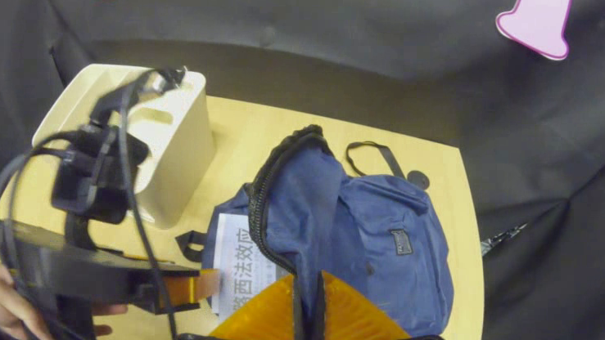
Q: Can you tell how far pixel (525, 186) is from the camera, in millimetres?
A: Pixel (525, 186) sits about 553 millimetres away.
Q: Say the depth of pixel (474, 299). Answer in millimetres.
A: Pixel (474, 299) sits about 367 millimetres away.
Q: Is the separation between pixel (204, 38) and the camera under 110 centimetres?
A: Yes.
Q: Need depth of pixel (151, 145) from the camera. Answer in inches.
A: That's 13.4 inches.
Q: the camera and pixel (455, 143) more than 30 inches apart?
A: No.
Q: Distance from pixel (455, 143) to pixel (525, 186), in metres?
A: approx 0.257 metres
